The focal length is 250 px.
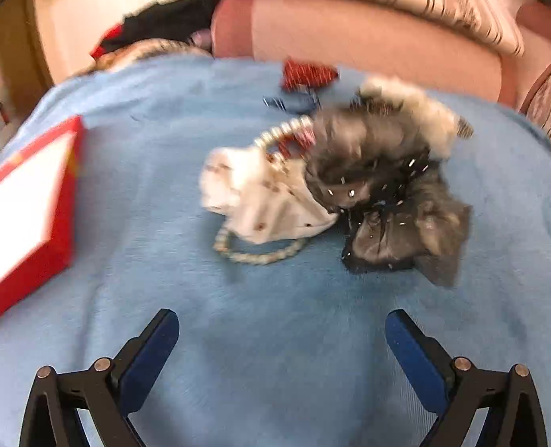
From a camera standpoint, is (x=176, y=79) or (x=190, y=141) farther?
(x=176, y=79)

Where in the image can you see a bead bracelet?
[261, 259]

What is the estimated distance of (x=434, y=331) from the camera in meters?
0.113

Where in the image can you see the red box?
[21,212]

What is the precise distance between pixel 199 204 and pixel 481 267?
0.732ft

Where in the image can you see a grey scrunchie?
(380,197)

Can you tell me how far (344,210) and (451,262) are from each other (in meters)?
0.060

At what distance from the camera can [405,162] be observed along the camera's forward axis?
4.65 inches

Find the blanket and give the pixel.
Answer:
(285, 372)

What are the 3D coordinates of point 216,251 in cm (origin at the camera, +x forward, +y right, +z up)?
(15.0, -3.7, -1.7)

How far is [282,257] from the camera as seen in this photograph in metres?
0.148

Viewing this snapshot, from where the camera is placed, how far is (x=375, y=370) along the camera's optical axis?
103 mm

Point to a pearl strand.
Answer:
[285,130]

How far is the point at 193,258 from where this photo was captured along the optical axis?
0.481ft

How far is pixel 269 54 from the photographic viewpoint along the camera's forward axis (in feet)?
1.427

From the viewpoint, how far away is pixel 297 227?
14.2cm

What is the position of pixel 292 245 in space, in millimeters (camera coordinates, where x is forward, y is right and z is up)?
(153, 10, -14)

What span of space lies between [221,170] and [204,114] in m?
0.167

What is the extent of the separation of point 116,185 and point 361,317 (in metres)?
0.222

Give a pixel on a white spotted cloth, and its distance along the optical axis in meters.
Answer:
(265, 201), 0.129 meters

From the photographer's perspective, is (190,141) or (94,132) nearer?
(190,141)

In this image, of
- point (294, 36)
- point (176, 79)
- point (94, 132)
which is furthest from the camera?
point (294, 36)

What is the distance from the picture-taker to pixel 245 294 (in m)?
0.133
